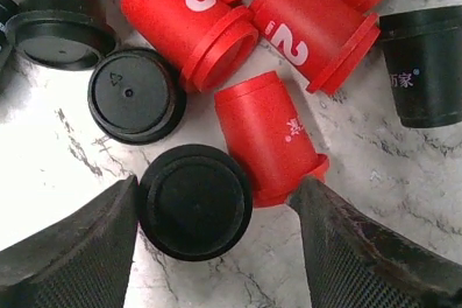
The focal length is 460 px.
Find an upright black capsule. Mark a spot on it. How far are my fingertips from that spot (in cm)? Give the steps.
Where the fingertips would meet: pixel (208, 192), depth ≈ 14.9 cm
Upright black capsule: pixel (194, 202), depth ≈ 13.8 cm
Ahead = object depth - fingertip depth = 13.8 - 14.9 = -1.1 cm
Right of the fingertips ≈ -0.4 cm
Down from the fingertips ≈ 0.2 cm
Straight-line distance = sqrt(ahead^2 + right^2 + down^2) = sqrt((-1.1)^2 + (-0.4)^2 + 0.2^2) = 1.2 cm
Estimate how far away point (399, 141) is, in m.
0.190
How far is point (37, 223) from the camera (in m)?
0.175
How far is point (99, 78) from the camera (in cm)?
13.8
